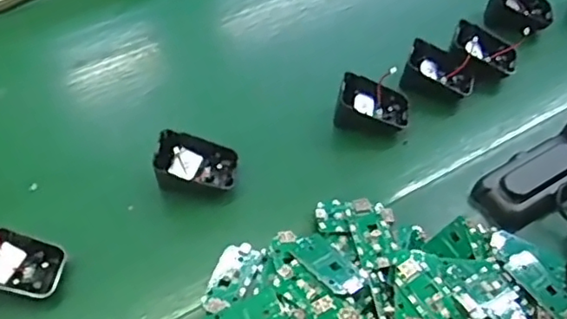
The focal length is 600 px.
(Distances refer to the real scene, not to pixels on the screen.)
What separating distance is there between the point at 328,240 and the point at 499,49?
0.950 feet

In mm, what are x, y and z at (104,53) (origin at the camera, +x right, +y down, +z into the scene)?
(-177, -105, 599)

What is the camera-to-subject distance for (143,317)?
17.76 inches

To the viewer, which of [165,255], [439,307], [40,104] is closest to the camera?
[439,307]

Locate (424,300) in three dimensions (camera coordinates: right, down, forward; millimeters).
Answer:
(102, 102, 437)

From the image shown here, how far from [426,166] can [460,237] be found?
84mm

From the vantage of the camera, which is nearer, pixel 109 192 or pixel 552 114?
pixel 109 192

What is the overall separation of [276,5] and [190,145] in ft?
0.756

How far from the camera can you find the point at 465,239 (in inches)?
19.23

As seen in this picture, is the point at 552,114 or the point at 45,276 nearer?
the point at 45,276

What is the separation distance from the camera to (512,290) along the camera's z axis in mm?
459

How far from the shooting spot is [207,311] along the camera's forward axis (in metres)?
0.448

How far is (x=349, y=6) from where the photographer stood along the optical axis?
669 millimetres

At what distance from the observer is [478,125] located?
591 millimetres

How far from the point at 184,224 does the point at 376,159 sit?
0.616 feet

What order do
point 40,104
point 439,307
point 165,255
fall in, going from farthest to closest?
1. point 40,104
2. point 165,255
3. point 439,307

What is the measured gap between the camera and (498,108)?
60.4 centimetres

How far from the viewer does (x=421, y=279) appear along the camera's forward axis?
447mm

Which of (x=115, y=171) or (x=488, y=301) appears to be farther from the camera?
(x=115, y=171)

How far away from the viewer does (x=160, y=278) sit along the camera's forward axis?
1.575 feet

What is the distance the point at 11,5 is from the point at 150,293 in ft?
1.187

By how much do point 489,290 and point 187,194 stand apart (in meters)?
0.258

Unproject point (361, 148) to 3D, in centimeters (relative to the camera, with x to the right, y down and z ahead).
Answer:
(7.3, -1.0, 57.0)
